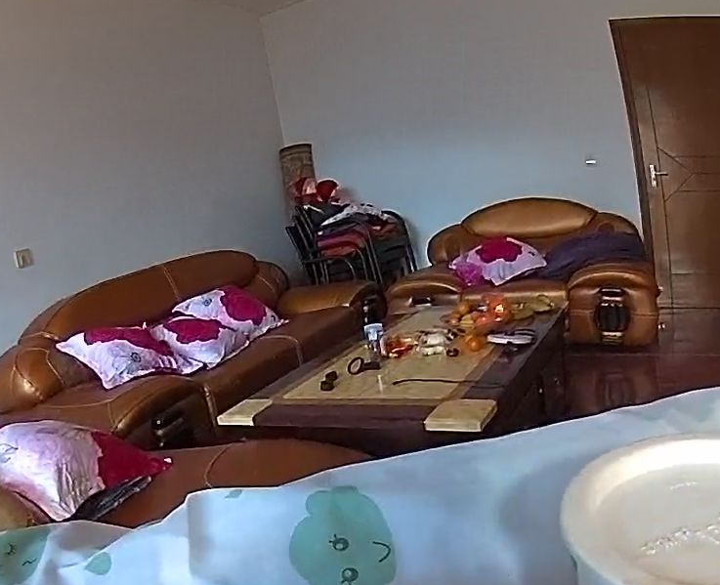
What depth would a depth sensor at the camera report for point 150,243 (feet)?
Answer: about 11.2 feet
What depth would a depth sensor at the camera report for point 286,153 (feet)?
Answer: about 15.7 feet
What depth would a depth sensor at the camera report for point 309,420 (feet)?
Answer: about 5.0 feet
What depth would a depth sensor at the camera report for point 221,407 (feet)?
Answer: about 7.5 feet
